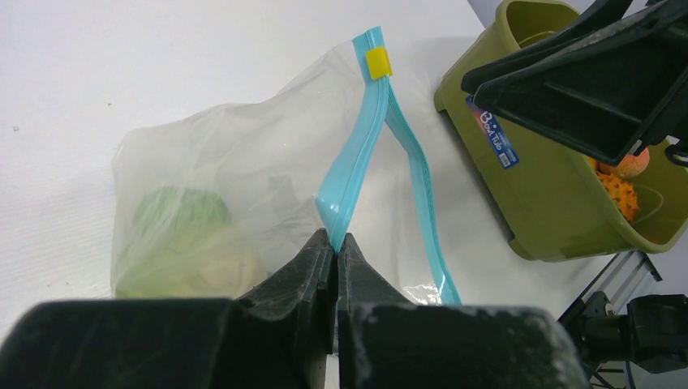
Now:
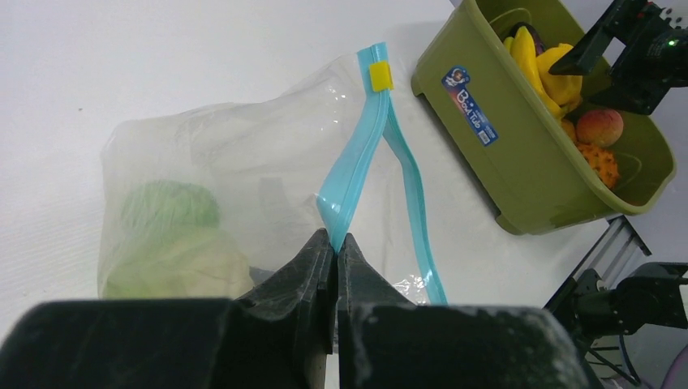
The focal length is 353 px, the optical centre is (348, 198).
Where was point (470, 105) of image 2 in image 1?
[493, 127]
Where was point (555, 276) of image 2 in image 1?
[564, 302]
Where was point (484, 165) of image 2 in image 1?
[502, 187]
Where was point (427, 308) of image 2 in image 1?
on the gripper
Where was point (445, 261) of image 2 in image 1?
[455, 281]
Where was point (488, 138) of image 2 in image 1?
[508, 162]
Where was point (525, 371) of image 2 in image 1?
on the gripper
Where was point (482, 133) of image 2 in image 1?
[503, 155]
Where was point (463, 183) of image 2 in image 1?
[479, 203]
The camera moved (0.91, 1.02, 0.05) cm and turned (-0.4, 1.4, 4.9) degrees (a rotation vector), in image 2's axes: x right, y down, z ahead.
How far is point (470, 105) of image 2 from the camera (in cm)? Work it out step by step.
Match in image 1: (493, 127)
Lens distortion: small
Without the rotation = (493, 127) rotated by (0.4, -1.4, -4.9) degrees = (477, 113)
Disparity in y = 113 - 105 = 8 px, too small to triangulate
Depth by eye ~ 45.3 cm
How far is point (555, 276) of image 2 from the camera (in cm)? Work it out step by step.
Match in image 1: (564, 302)
Lens distortion: small
Without the rotation = (564, 302) rotated by (0.4, -1.4, -4.9) degrees = (560, 280)
Disparity in x = 560 - 555 = 5 px, too small to triangulate
Depth by eye ~ 52.2 cm
